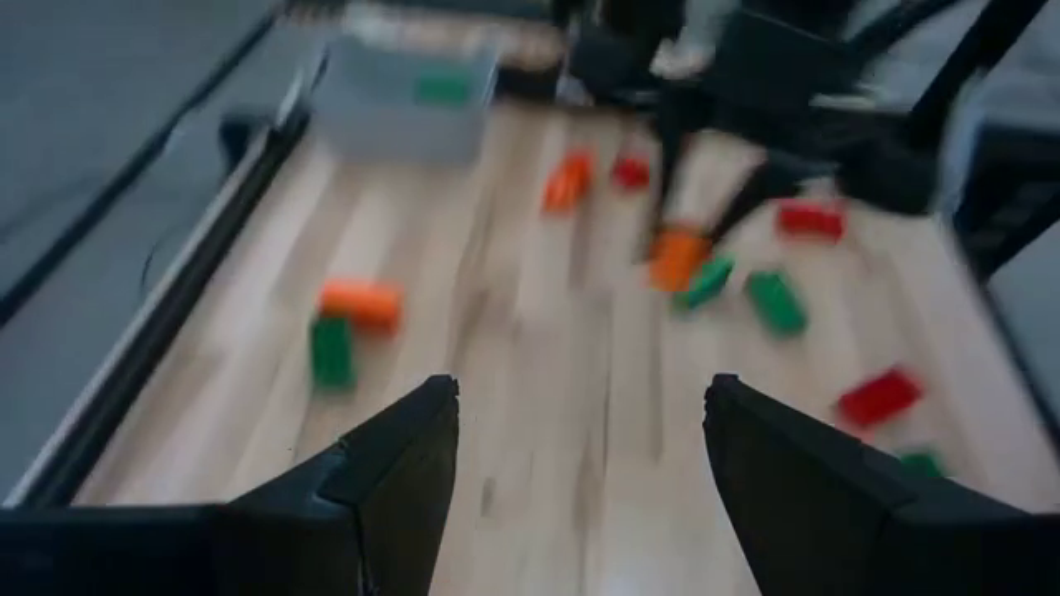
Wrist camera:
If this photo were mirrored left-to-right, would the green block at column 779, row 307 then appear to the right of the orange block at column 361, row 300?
no

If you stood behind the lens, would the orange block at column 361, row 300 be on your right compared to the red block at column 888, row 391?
no

